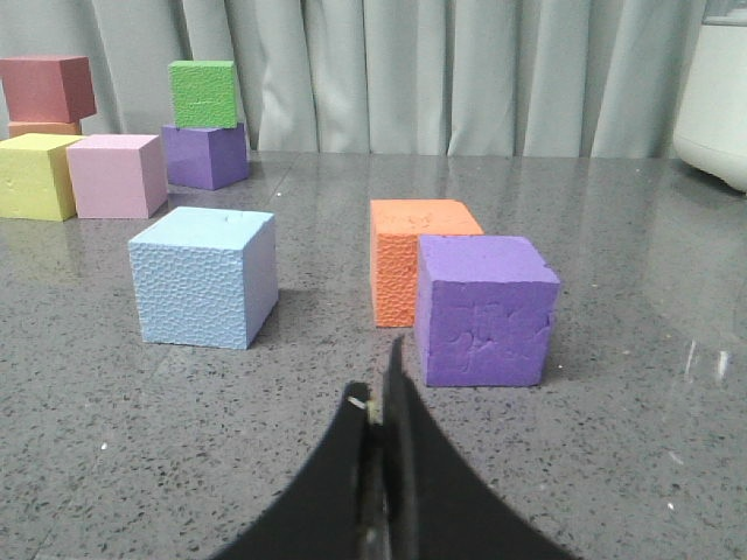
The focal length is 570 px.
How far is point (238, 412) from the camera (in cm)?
26.4
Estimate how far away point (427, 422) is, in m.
0.094
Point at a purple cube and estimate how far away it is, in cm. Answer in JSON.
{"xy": [484, 308], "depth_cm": 26.7}
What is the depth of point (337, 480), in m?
0.078
